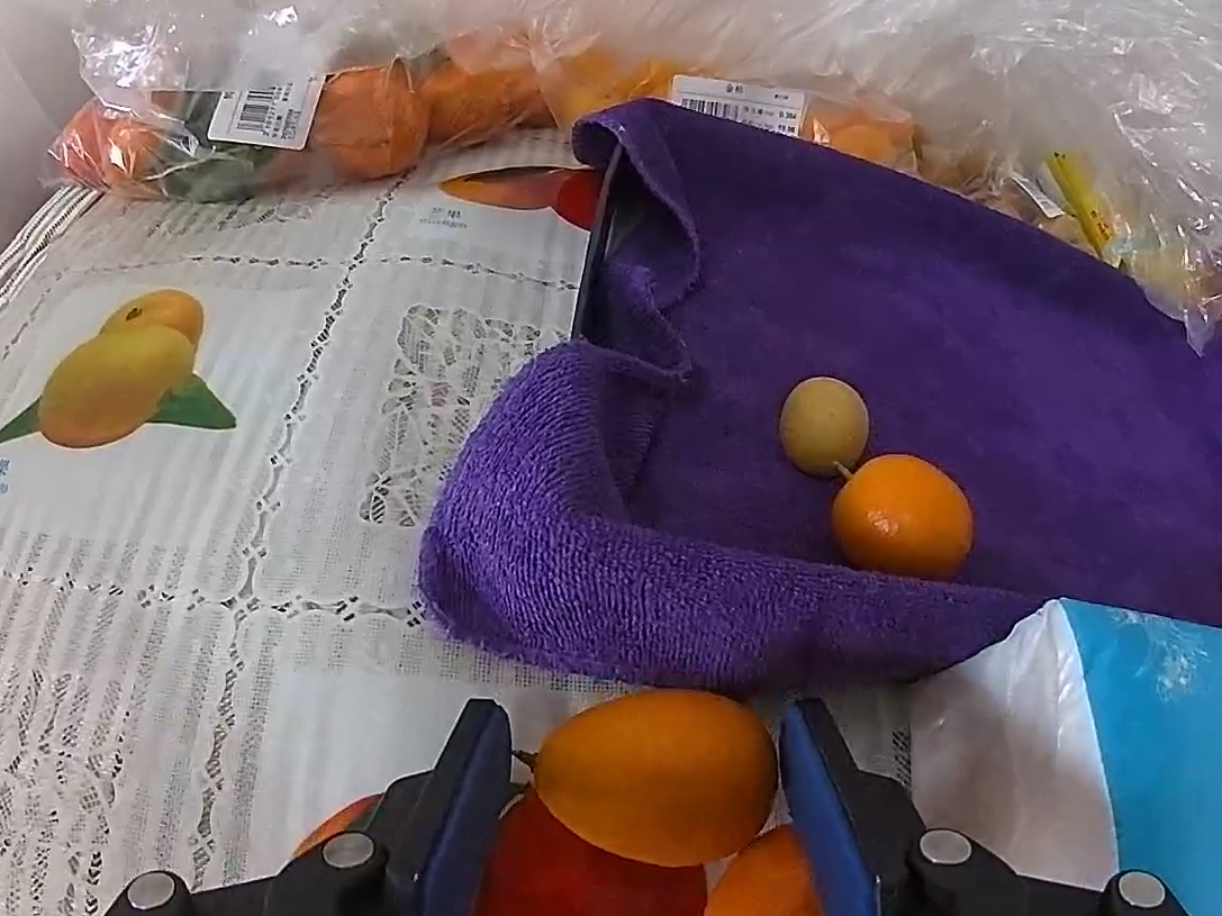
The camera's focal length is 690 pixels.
From the camera's view, relative to the purple towel located at (622, 524), the smaller orange fruit located at (903, 518) is on the right.
In the photo, the yellowish round fruit located at (822, 413) appears, relative to the purple towel located at (622, 524), more to the right.
